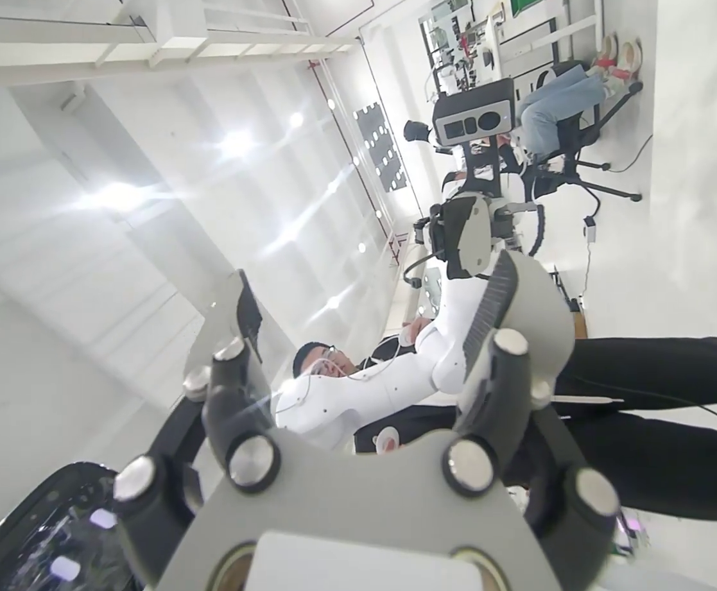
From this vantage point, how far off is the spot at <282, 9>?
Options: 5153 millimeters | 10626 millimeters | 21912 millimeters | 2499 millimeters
5153 millimeters
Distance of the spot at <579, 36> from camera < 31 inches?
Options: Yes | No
No
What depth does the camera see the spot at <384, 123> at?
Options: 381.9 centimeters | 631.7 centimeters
631.7 centimeters
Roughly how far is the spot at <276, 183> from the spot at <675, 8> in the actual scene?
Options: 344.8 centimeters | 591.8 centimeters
591.8 centimeters
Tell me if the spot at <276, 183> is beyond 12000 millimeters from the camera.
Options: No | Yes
No
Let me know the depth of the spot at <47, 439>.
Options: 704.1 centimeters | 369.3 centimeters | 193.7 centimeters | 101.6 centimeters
369.3 centimeters
